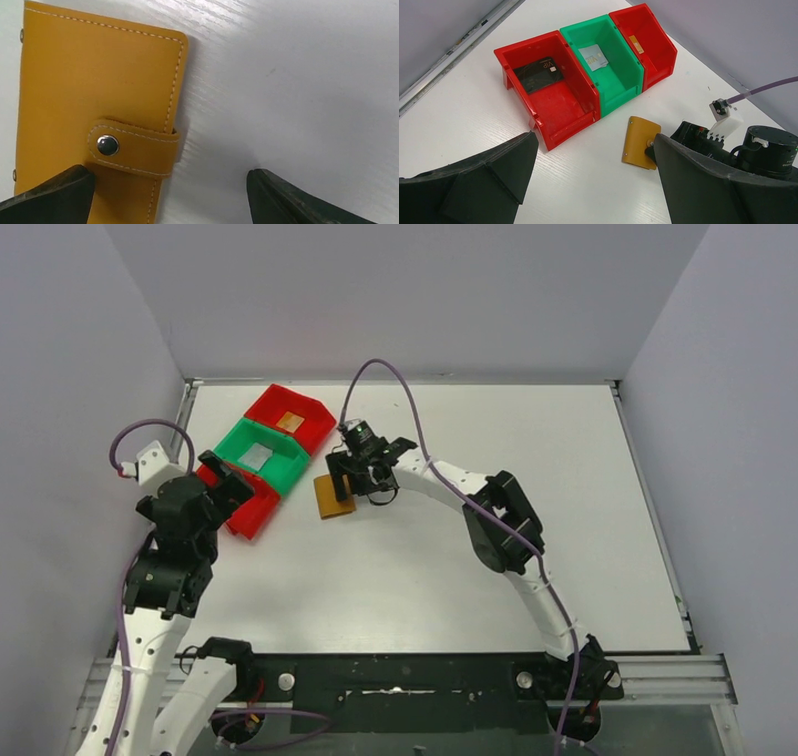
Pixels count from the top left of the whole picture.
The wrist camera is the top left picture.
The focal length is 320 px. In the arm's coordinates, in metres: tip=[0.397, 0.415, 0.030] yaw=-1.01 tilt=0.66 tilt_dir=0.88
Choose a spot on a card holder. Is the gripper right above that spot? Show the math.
Card holder: pixel (92, 95)
Going straight down, the gripper lands at: (169, 171)
Offset right in the picture ≈ -0.032 m
Offset up in the picture ≈ 0.035 m
Picture right, in the arm's axes = (cos(yaw), sin(yaw)) = (cos(-1.01), sin(-1.01)) = (0.532, -0.847)
Picture up, in the arm's axes = (-sin(yaw), cos(yaw)) = (0.847, 0.532)
Move = offset right × picture right + offset up × picture up = -0.032 × (0.532, -0.847) + 0.035 × (0.847, 0.532) = (0.013, 0.046) m
New position = tip + move = (0.397, 0.415) + (0.013, 0.046) = (0.410, 0.461) m
Distance to move = √(0.013² + 0.046²) = 0.048 m
Lined up (within 0.02 m)? 0.048 ≥ 0.02, so no
